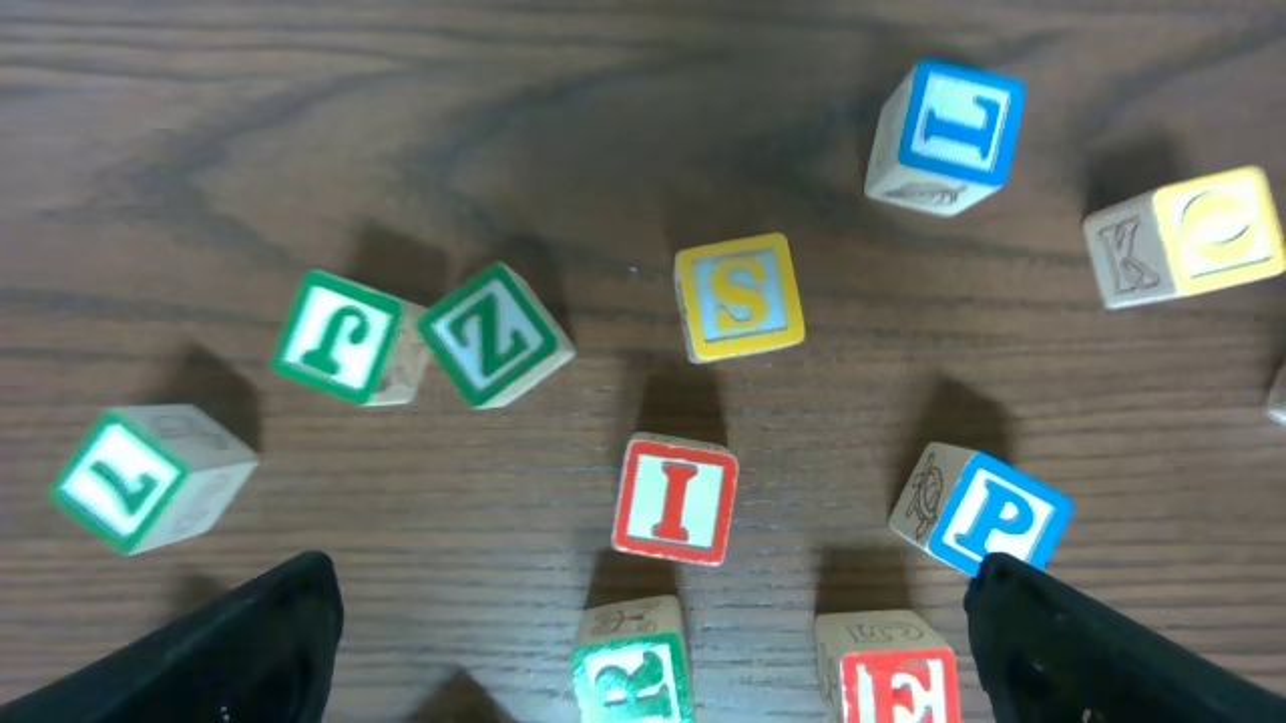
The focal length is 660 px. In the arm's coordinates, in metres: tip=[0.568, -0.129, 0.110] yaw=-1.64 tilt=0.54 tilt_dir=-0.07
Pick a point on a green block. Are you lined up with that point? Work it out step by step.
Green block: at (493, 334)
Going straight down, the gripper lands at: (643, 515)
Offset right in the picture: about -0.040 m
Offset up in the picture: about 0.047 m
Picture right, in the arm's axes = (cos(yaw), sin(yaw)) = (cos(-1.64), sin(-1.64)) = (-0.069, -0.998)
Picture up, in the arm's axes = (-sin(yaw), cos(yaw)) = (0.998, -0.069)
Move = offset right * picture right + offset up * picture up = -0.040 * (-0.069, -0.998) + 0.047 * (0.998, -0.069) = (0.050, 0.037) m
Goal = tip + move = (0.568, -0.129) + (0.050, 0.037) = (0.618, -0.092) m
Distance to move = sqrt(0.050^2 + 0.037^2) = 0.062 m
Lined up (within 0.02 m)? 0.062 >= 0.02, so no
